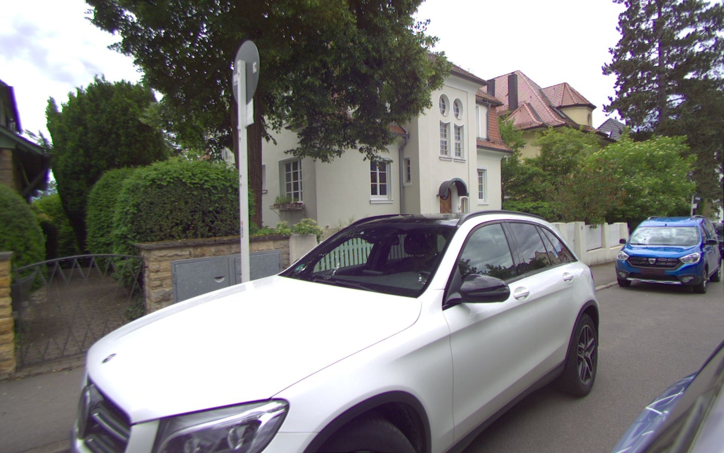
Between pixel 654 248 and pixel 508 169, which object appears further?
pixel 508 169

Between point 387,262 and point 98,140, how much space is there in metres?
13.2

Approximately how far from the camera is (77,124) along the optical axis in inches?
501

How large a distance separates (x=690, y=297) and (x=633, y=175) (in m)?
13.7

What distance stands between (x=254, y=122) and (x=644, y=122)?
3314 centimetres

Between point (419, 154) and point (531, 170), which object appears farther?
point (531, 170)

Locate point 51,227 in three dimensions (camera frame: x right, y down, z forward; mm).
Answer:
(-11987, 207, 14658)

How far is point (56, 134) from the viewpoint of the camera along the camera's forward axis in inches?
518

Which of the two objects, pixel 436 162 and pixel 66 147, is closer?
pixel 66 147

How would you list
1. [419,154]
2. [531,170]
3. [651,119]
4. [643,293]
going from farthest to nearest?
[651,119]
[531,170]
[419,154]
[643,293]

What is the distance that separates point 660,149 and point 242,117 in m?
21.4

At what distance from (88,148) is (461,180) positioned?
14.3 metres

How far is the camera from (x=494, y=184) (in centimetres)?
2091

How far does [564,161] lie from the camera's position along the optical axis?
2391cm

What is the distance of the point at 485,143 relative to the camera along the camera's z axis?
771 inches

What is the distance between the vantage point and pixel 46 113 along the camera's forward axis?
13.7 metres

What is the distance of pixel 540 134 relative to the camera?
1048 inches

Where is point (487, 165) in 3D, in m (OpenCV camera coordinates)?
(7.10, -2.99, 20.45)

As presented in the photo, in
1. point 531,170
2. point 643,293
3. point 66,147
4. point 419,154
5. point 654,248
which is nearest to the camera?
point 643,293

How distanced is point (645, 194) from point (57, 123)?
82.2 feet

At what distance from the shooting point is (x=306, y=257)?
324cm

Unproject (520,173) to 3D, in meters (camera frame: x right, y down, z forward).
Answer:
(10.17, -2.93, 23.25)

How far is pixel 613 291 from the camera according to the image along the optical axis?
343 inches
